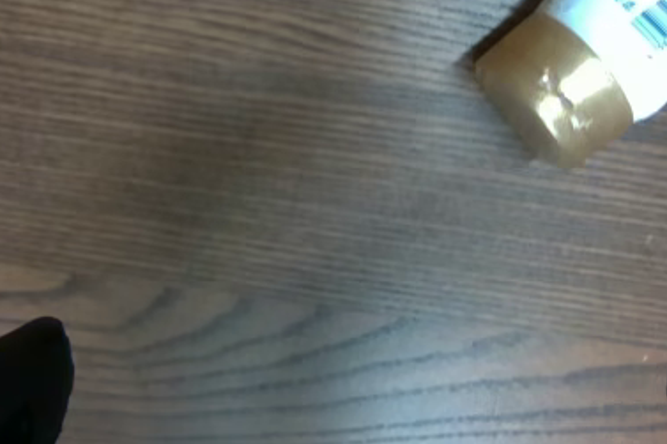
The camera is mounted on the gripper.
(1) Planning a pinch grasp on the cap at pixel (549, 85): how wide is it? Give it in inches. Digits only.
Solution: 1.7
